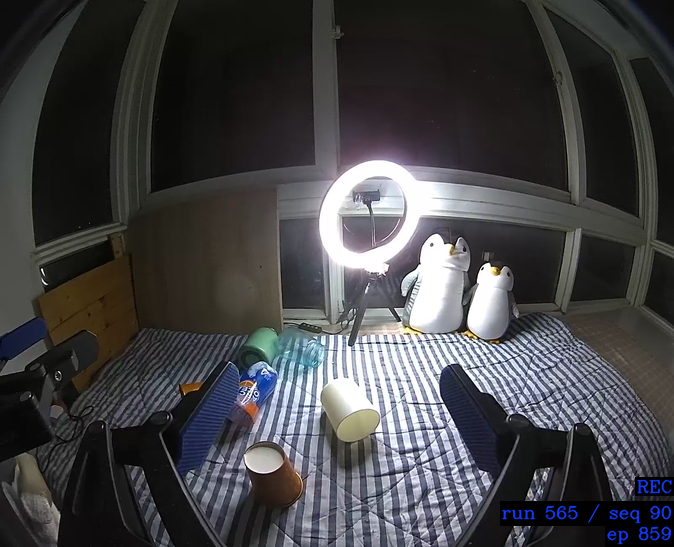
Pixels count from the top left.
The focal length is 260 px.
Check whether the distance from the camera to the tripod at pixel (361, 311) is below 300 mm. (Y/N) N.
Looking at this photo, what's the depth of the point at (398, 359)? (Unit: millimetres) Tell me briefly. Maybe 604 mm.
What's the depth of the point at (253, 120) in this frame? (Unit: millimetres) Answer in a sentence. It's 626 mm away.
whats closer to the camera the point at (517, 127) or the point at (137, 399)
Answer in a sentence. The point at (137, 399) is in front.
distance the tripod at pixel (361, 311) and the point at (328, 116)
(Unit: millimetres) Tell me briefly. Looks like 558 mm.
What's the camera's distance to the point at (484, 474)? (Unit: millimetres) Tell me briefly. Around 284 mm.
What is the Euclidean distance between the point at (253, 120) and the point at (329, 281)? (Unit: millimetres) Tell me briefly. About 559 mm.
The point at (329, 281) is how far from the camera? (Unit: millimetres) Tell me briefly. Depth: 791 mm.
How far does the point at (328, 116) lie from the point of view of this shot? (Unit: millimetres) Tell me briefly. Depth: 608 mm.
